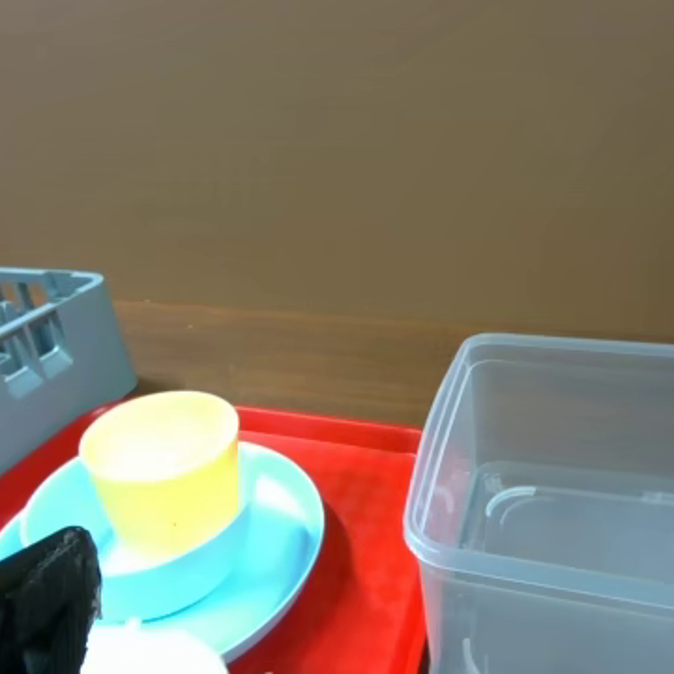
Input: How does the arm need to move the fingertips, in the gripper frame, to reach the plate at (231, 618)? A rough figure will do.
Output: Left by 8 centimeters, then down by 18 centimeters, then forward by 14 centimeters.
Input: Distance the end effector must still advance to draw even with the cup at (160, 446)? A rough figure will do.
Output: 18 centimeters.
Input: Identify whether the cup at (160, 446) is left or right of the gripper in the image.
Output: Left.
